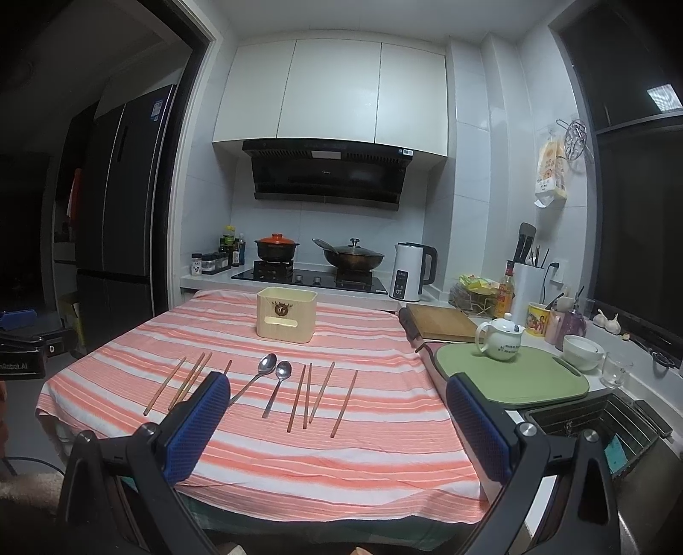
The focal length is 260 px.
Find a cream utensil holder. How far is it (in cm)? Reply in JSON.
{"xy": [286, 315], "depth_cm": 71.2}
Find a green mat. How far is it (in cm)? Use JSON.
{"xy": [512, 376], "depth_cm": 45.5}
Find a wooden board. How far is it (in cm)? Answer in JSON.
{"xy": [440, 327], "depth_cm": 72.9}
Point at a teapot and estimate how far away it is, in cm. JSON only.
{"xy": [502, 340], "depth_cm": 50.8}
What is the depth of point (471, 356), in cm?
55.0
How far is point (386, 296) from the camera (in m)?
1.15
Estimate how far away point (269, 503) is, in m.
0.24
